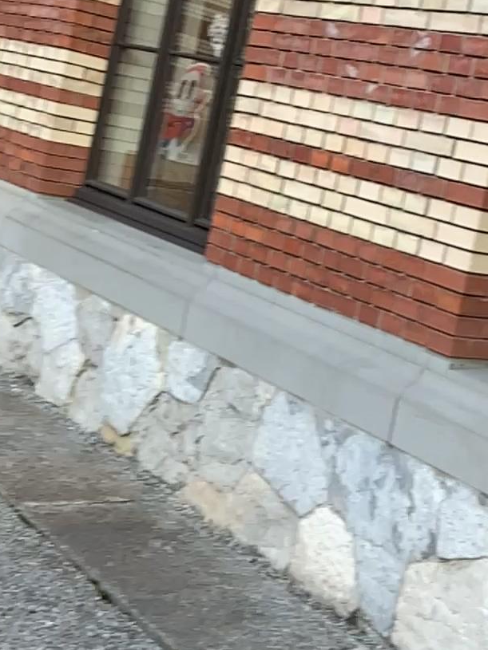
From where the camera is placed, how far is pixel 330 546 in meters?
4.33

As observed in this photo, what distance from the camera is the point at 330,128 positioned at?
4.62 m

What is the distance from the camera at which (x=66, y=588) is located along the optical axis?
164 inches

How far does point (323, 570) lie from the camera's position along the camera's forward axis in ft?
14.2

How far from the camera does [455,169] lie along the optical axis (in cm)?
412

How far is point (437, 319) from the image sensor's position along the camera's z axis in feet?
13.6

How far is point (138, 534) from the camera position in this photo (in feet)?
15.3

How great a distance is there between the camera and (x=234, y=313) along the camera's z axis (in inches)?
195

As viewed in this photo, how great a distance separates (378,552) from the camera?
4.15 m
